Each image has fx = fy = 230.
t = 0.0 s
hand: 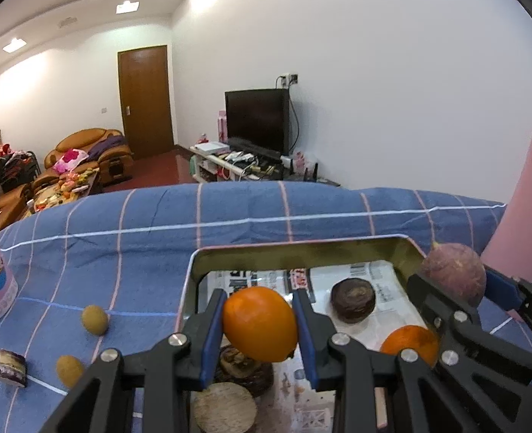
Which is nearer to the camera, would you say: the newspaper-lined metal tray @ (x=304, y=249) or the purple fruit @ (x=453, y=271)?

purple fruit

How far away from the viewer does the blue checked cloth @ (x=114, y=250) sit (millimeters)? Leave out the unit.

208

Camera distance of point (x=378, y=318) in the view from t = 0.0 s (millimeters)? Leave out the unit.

169

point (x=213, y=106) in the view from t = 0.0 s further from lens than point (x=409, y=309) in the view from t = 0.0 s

yes

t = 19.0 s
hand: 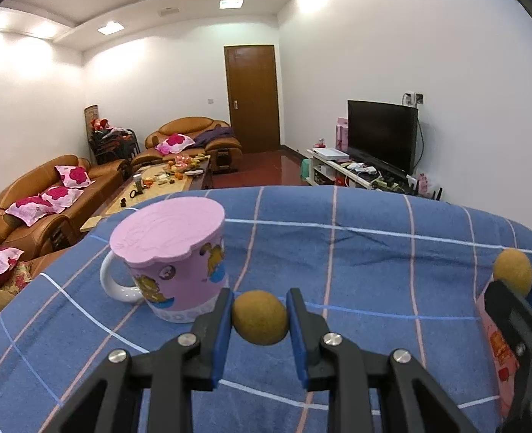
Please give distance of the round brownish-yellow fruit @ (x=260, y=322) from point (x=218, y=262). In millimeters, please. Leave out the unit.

99

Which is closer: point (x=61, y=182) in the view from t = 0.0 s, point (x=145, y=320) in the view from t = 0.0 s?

point (x=145, y=320) in the view from t = 0.0 s

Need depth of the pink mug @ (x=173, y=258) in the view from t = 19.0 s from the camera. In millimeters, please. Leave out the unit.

141

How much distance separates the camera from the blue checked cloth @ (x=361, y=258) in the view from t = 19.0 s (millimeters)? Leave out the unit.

223

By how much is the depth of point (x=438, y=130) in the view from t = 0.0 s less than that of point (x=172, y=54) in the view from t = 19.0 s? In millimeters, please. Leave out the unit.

2302

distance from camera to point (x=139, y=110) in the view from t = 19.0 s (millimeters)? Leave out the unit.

3315

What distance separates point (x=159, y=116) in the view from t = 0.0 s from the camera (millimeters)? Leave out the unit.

3568

